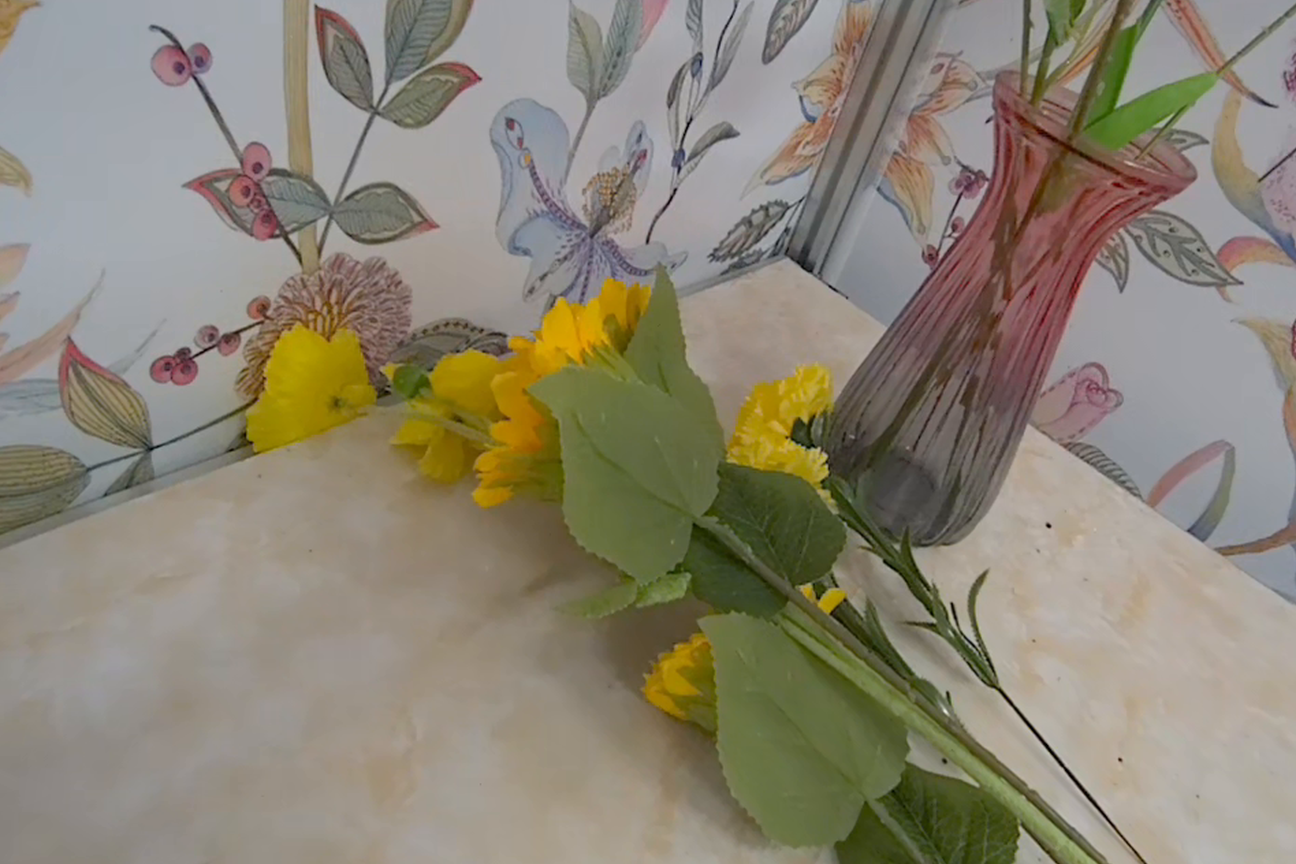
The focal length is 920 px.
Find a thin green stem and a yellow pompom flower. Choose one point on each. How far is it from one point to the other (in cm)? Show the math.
Thin green stem: at (897, 827), depth ≈ 33.9 cm
Yellow pompom flower: at (313, 372), depth ≈ 41.5 cm
Gap in the image plane ≈ 29.8 cm
Depth gap = 41.5 - 33.9 = 7.6 cm
Distance = √(gap in the image plane² + depth gap²) = √(29.8² + 7.6²) = 30.8 cm
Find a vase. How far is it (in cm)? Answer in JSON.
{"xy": [933, 406], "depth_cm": 47.7}
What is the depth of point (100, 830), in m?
0.273
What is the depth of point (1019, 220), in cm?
42.4
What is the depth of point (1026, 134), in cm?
40.1
